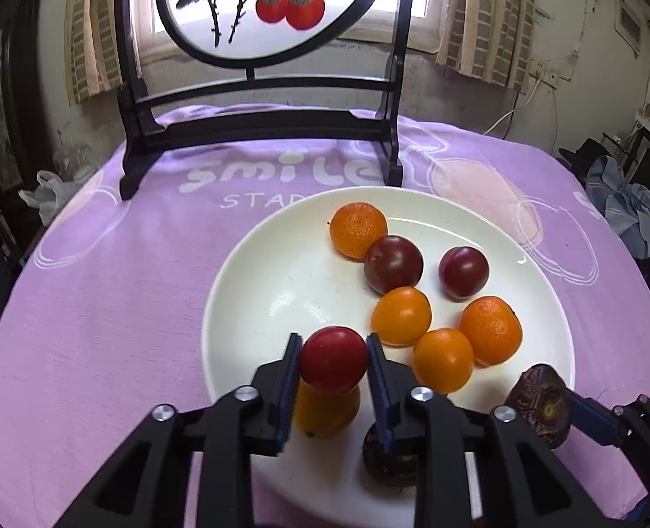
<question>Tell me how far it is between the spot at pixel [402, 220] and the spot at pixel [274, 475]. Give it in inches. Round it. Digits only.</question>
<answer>8</answer>
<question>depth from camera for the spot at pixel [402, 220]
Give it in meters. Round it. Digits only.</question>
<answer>0.24</answer>
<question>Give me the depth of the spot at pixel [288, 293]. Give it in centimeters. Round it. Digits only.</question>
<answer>19</answer>
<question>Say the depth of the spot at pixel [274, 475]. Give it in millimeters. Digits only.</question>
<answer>97</answer>
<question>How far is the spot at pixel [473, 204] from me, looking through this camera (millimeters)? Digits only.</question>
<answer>284</answer>
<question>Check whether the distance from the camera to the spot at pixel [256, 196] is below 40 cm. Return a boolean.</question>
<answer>true</answer>
